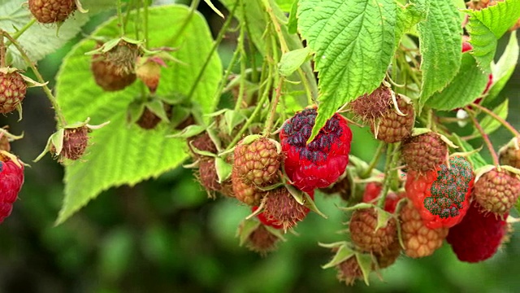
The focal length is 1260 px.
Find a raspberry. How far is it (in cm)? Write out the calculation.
Pixel: (316, 152)
Edges: (310, 190), (315, 109)
Apparent size = √((315 − 310)² + (190 − 109)²) = 81 px
Actual size ≈ 2.0 cm
Depth = focal length × actual size ÷ apparent size = 1260 × 2.0 ÷ 81 = 31.1 cm
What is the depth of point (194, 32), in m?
0.400
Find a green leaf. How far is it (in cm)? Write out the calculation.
Pixel: (123, 138)
Edges: (58, 223), (197, 13)
Apparent size = √((197 − 58)² + (223 − 13)²) = 252 px
Actual size ≈ 8.0 cm
Depth = focal length × actual size ÷ apparent size = 1260 × 8.0 ÷ 252 = 40.0 cm
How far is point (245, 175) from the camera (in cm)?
30.5
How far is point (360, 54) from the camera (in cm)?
29.4
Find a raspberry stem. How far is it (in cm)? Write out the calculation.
Pixel: (486, 140)
Edges: (470, 111), (500, 168)
Apparent size = √((500 − 470)² + (168 − 111)²) = 64 px
Actual size ≈ 1.8 cm
Depth = focal length × actual size ÷ apparent size = 1260 × 1.8 ÷ 64 = 35.4 cm
